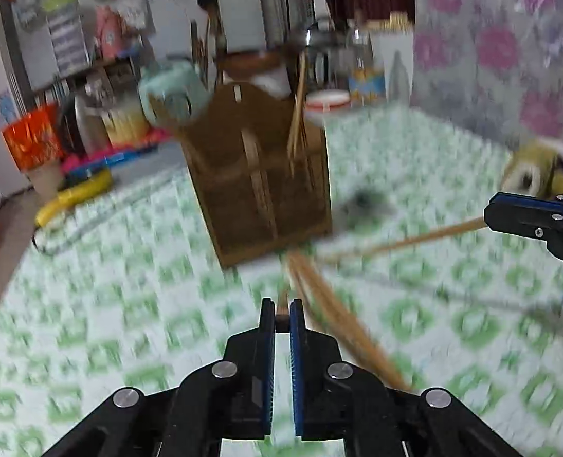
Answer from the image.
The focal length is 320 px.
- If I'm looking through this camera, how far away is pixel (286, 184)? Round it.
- 0.33m
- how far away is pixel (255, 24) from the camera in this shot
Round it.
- 1.99m
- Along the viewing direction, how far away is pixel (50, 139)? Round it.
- 1.50m
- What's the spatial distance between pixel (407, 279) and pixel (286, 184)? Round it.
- 0.16m
